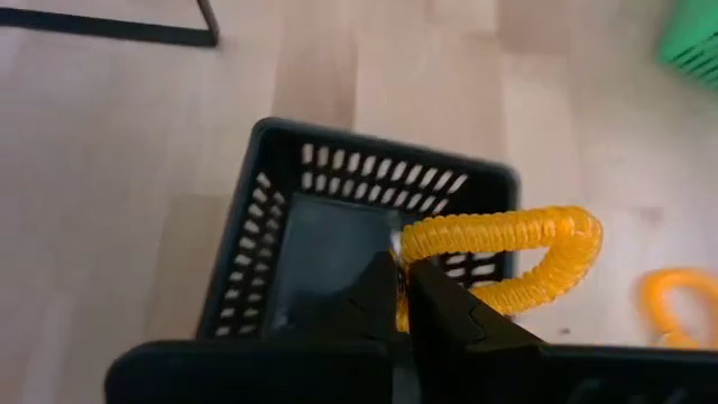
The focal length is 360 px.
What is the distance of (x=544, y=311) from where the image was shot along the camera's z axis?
0.645 ft

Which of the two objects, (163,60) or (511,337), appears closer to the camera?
(511,337)

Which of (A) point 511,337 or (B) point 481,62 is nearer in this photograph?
(A) point 511,337

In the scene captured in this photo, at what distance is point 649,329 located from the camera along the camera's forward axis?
0.20 meters

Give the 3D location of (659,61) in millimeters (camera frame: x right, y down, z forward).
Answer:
(218, -106, 264)

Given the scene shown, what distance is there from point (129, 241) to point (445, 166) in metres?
0.16

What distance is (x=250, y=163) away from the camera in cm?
15.0

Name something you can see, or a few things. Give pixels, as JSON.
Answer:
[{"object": "yellow ring", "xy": [511, 257]}]

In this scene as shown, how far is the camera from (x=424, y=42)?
24.2 centimetres

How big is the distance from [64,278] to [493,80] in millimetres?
267

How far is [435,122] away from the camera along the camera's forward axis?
224 mm

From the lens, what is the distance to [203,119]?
20.6 cm

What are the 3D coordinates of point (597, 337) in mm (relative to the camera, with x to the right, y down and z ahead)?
(128, 71, 195)

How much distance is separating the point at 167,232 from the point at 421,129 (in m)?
0.15

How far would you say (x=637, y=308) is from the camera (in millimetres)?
203

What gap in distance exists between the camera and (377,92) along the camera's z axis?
0.23 m

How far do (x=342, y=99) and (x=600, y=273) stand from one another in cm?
18.2

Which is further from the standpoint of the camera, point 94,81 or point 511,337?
point 94,81
